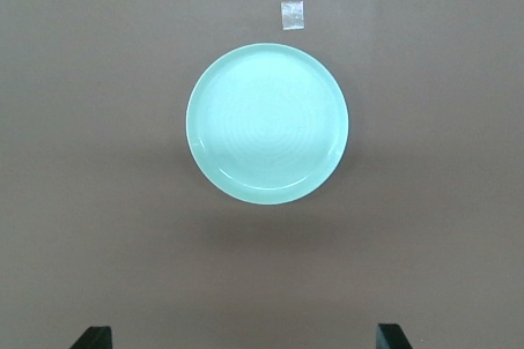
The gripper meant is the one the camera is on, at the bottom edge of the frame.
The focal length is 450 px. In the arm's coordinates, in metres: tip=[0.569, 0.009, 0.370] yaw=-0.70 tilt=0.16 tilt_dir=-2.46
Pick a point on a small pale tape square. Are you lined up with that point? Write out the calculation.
Small pale tape square: pixel (294, 21)
Spot straight below the gripper: (273, 141)
Error right in the picture ≈ 0.025 m
Error up in the picture ≈ 0.136 m
Picture right, in the arm's axes = (cos(yaw), sin(yaw)) = (cos(-0.70), sin(-0.70)) = (0.765, -0.644)
Picture up, in the arm's axes = (-sin(yaw), cos(yaw)) = (0.644, 0.765)
Move = error right × picture right + error up × picture up = 0.025 × (0.765, -0.644) + 0.136 × (0.644, 0.765) = (0.107, 0.088) m
New position = tip + move = (0.569, 0.009) + (0.107, 0.088) = (0.676, 0.097) m
Distance to move = √(0.107² + 0.088²) = 0.139 m
Lined up (within 0.02 m)? 0.139 ≥ 0.02, so no
